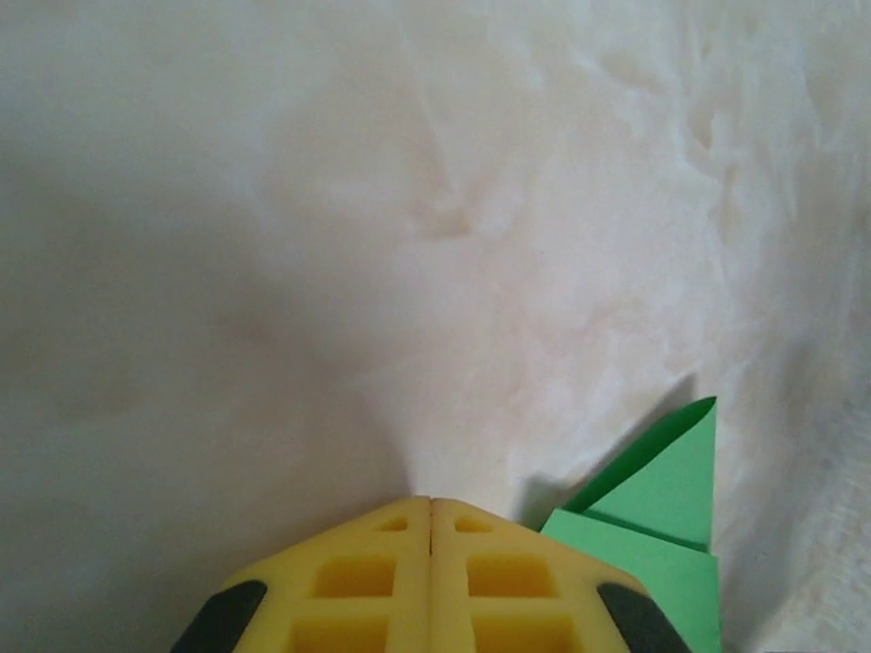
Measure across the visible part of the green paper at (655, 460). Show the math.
True span ≈ 3.3 cm
Edges: (635, 530), (670, 414)
Span in pixels = sqrt((670 - 635)^2 + (530 - 414)^2) = 121 px
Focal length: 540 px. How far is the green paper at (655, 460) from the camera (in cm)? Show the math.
Distance from the camera = focal length * true span / span in pixels = 540 * 3.3 / 121 = 14.7 cm
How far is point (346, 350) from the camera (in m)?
0.082
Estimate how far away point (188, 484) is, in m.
0.071
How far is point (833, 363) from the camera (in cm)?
23.9
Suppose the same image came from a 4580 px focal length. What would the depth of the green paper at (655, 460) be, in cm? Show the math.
Distance from the camera = focal length * true span / span in pixels = 4580 * 3.3 / 121 = 124.9 cm
